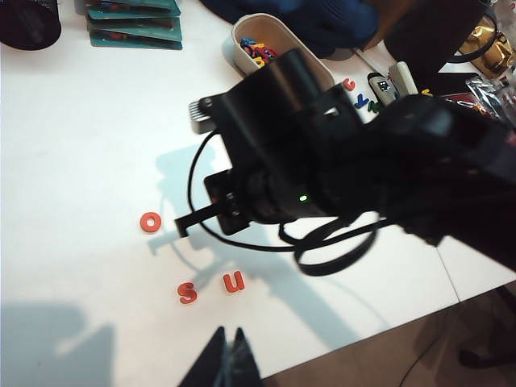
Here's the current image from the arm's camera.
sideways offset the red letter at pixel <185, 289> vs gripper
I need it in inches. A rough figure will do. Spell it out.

left by three inches

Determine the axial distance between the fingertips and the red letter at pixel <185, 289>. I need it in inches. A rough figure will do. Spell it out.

ten inches

